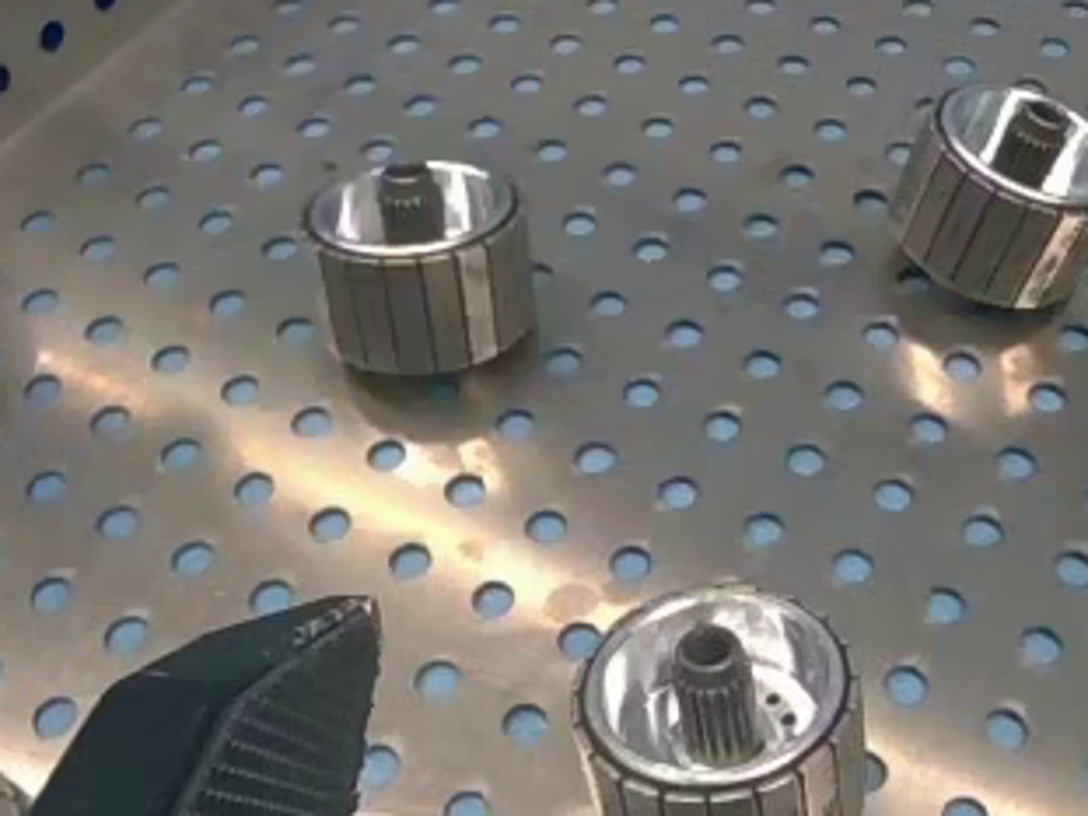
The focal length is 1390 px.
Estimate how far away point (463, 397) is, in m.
0.248
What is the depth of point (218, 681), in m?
0.079
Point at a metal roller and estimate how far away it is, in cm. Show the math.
Position in the image: (718, 702)
Edge pixels: (587, 780), (859, 712)
Size in the image = √((859 - 587)² + (780 - 712)²) = 280 px
Actual size ≈ 3.6 cm
Depth = focal length · actual size / size in the image = 1390 · 3.6 / 280 = 17.9 cm
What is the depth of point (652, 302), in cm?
26.3
